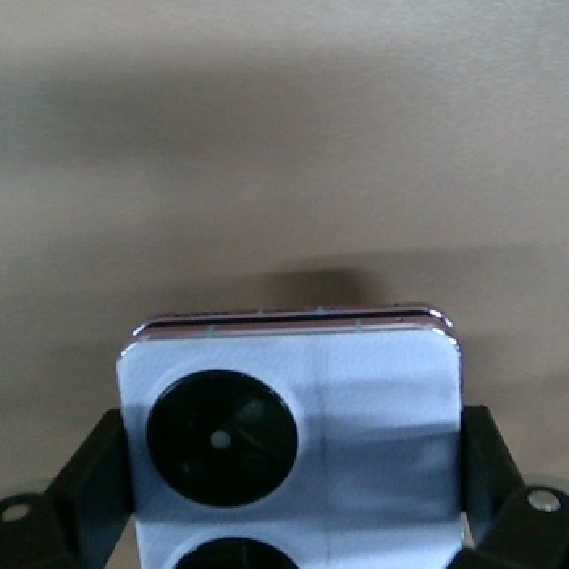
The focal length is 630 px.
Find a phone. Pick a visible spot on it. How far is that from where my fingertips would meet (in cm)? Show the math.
Where the fingertips would meet: at (299, 426), depth ≈ 16.4 cm
Phone: at (295, 434), depth ≈ 12.8 cm
Forward = object depth - fingertip depth = 12.8 - 16.4 = -3.6 cm
Right of the fingertips ≈ 0.2 cm
Down from the fingertips ≈ -1.1 cm
Straight-line distance = sqrt(forward^2 + right^2 + down^2) = sqrt((-3.6)^2 + 0.2^2 + (-1.1)^2) = 3.8 cm
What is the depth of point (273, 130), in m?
0.167
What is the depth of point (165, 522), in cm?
13.3
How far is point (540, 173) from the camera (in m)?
0.173
